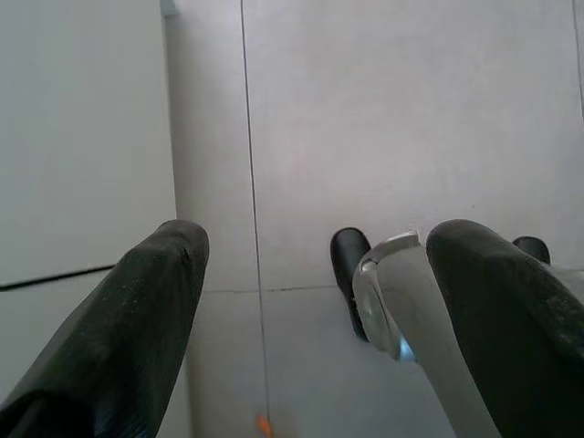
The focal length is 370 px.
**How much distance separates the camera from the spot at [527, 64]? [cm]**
62.9 centimetres.

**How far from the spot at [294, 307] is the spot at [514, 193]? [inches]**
16.7 inches.

